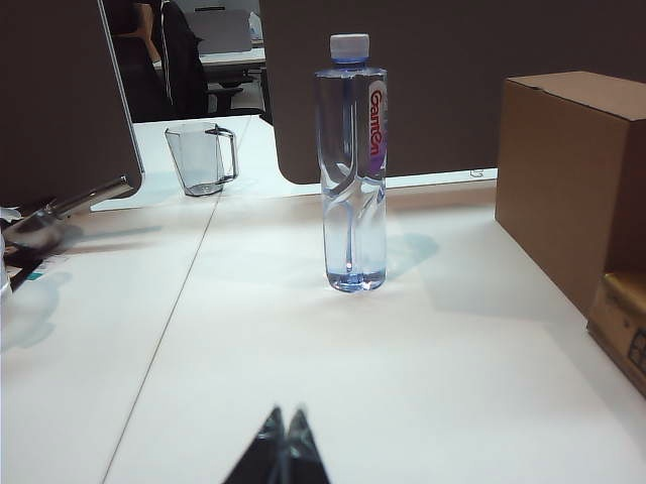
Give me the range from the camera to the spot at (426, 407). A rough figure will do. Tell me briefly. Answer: Around 32 centimeters.
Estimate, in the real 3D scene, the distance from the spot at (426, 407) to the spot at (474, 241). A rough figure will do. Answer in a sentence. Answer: That's roughly 27 centimeters.
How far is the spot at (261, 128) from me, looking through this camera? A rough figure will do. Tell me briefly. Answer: Looks like 120 centimeters.
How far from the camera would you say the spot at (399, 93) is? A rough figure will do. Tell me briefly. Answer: 65 centimeters or so.
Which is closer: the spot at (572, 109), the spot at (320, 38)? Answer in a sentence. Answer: It looks like the spot at (572, 109) is nearer.
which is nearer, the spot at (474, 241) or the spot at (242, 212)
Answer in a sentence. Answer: The spot at (474, 241) is nearer.
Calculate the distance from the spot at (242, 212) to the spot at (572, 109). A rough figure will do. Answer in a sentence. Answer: It's about 44 centimeters.
